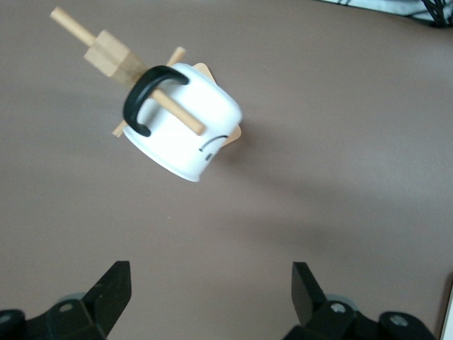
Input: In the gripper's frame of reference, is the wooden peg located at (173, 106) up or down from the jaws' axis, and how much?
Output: 10.9 cm up
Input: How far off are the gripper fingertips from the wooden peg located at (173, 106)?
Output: 12.9 cm
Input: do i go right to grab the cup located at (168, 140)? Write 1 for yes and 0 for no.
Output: 0
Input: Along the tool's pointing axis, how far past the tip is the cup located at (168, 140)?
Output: 9.3 cm
